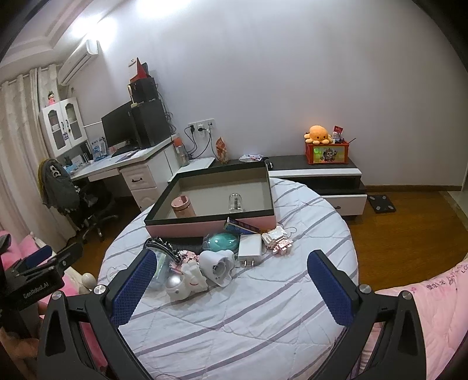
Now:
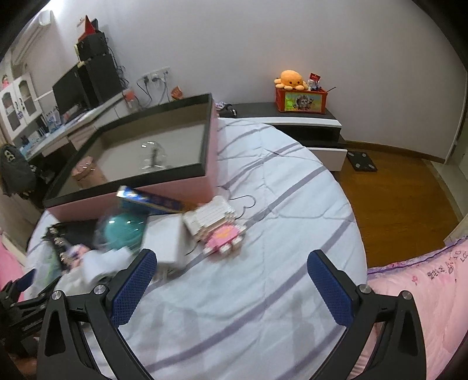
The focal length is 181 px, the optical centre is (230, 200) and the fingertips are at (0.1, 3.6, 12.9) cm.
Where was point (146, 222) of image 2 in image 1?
[239, 237]
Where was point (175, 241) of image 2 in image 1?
[259, 246]
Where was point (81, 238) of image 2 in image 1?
[183, 247]
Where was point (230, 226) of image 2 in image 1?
[285, 240]
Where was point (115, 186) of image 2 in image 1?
[214, 218]
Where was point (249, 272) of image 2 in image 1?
[295, 261]
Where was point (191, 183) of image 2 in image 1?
[265, 218]
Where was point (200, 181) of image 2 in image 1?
[270, 218]
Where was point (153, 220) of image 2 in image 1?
[244, 236]
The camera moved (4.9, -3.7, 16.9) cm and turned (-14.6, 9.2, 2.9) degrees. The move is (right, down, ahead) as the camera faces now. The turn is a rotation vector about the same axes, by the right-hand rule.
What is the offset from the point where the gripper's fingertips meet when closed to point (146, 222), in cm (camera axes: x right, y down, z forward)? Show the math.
Same point in image 1: (239, 237)
Lens distortion: too large to triangulate
Depth: about 17.0 cm
Right of the camera: about -8.6 cm
Down from the camera: about 2.2 cm
Offset = (right, down, depth) - fingertips = (-8.6, 2.2, 17.0) - (0.1, 3.6, 12.9) = (-8.7, -1.4, 4.1) cm
Between the fingers? no
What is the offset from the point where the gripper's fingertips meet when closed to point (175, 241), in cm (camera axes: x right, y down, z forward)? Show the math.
Same point in image 1: (259, 246)
Lens distortion: too large to triangulate
Depth: about 15.0 cm
Right of the camera: about -4.9 cm
Down from the camera: about 3.6 cm
Offset = (right, down, depth) - fingertips = (-4.9, 3.6, 15.0) - (0.1, 3.6, 12.9) = (-5.0, 0.0, 2.1) cm
Between the fingers? no
